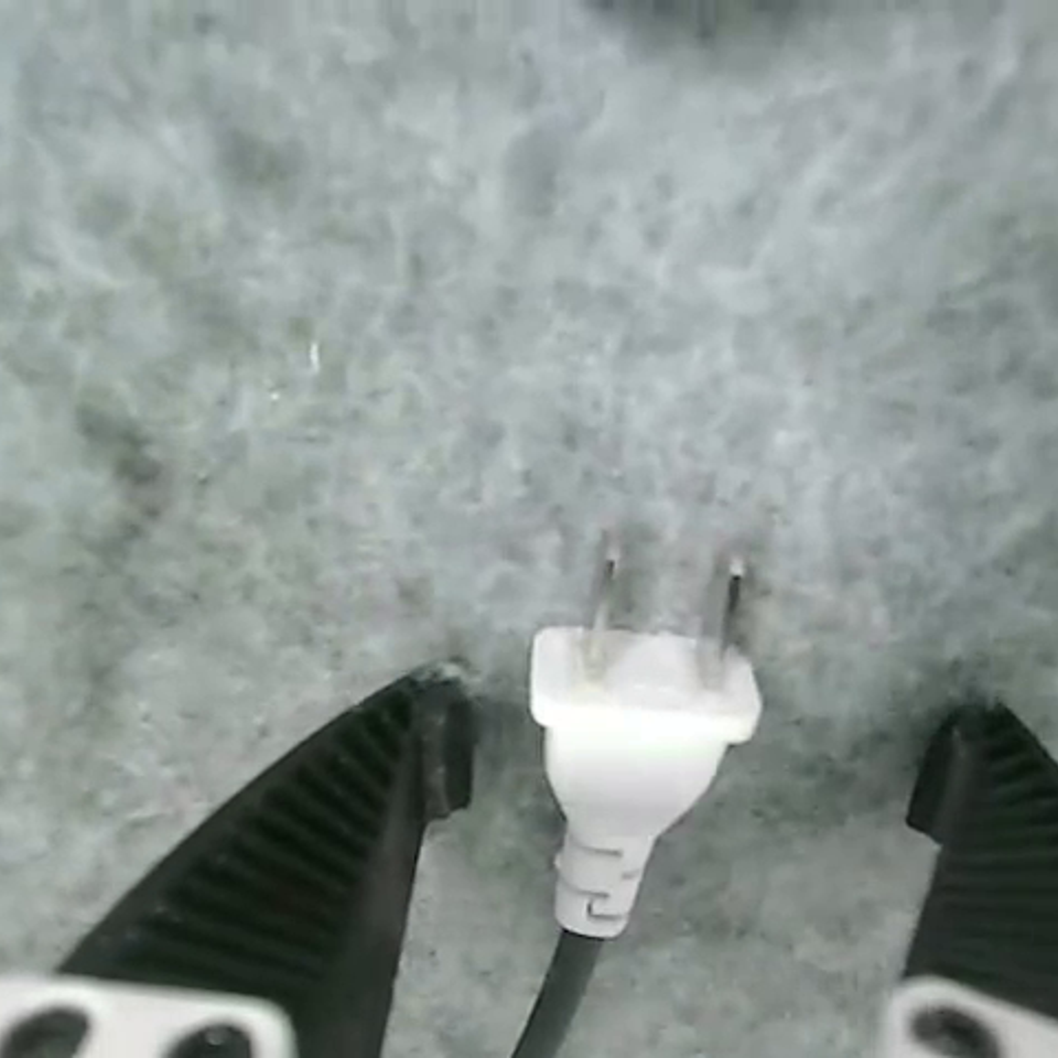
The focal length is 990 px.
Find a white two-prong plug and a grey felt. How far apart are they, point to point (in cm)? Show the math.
White two-prong plug: at (640, 715), depth: about 10.7 cm
Grey felt: at (272, 329), depth: about 9.8 cm
Difference across the image: about 5.4 cm
Depth difference = 10.7 - 9.8 = 0.9 cm
Total distance = sqrt(difference across the image^2 + depth difference^2) = sqrt(5.4^2 + 0.9^2) = 5.5 cm
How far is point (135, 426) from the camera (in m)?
0.103
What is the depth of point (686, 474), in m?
0.103
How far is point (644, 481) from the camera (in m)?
0.104
